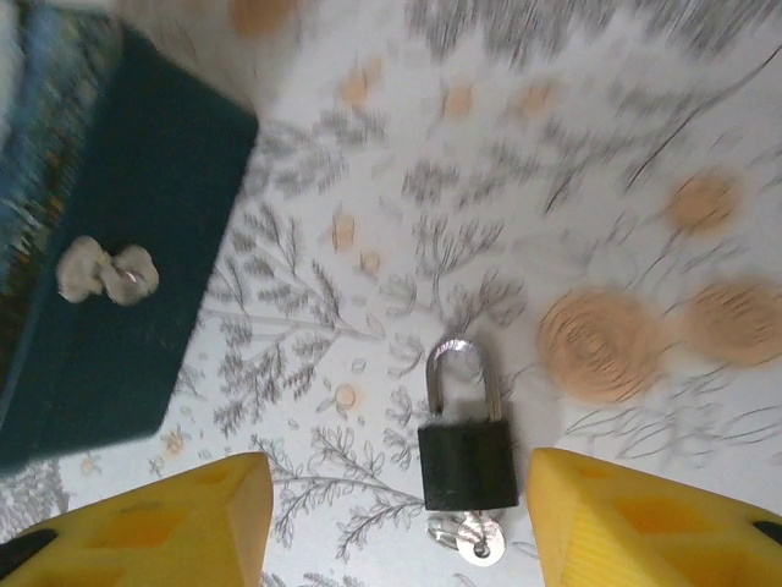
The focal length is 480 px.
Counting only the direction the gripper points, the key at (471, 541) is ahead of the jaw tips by 5 cm.
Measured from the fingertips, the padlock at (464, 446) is 7 cm away.
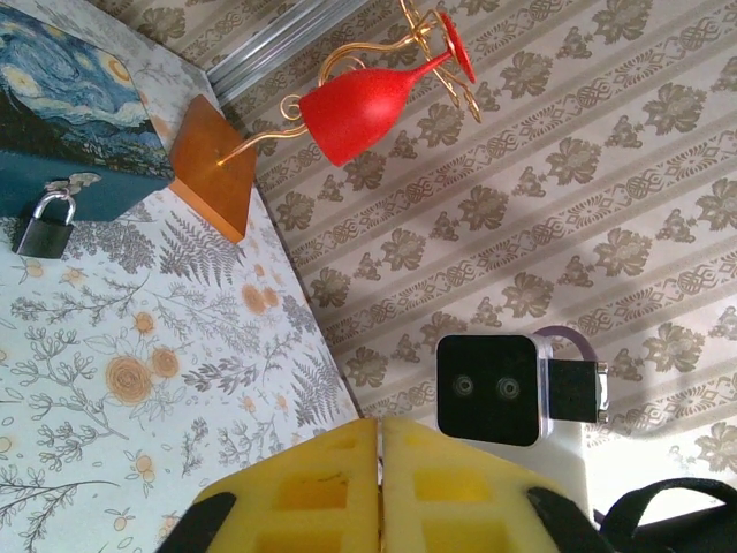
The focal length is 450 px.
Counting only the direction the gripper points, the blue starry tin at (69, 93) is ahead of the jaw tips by 28 cm.
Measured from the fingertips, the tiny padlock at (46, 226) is 33 cm away.
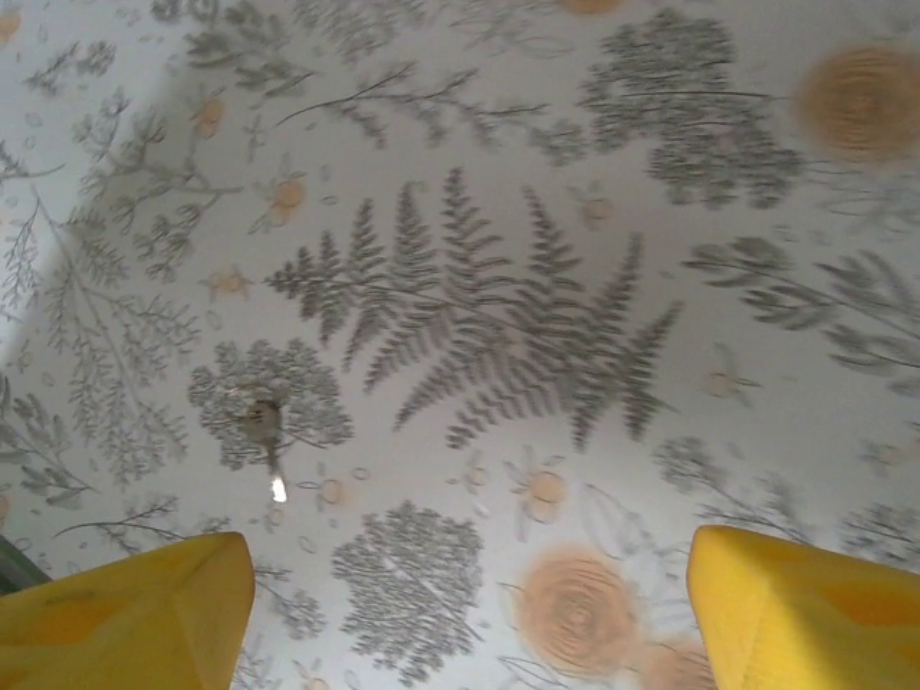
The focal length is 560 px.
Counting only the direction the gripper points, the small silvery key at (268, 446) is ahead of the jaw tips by 12 cm.
